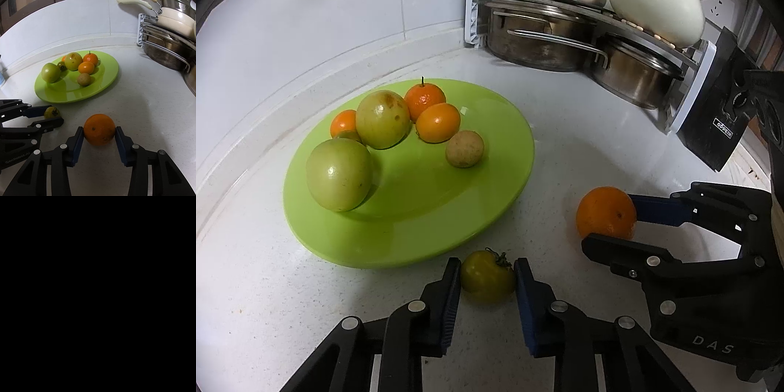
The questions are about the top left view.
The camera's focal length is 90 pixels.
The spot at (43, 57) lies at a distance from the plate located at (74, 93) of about 31.8 cm.
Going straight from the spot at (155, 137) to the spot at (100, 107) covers 10.8 cm.
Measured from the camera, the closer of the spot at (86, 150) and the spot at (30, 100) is the spot at (86, 150).
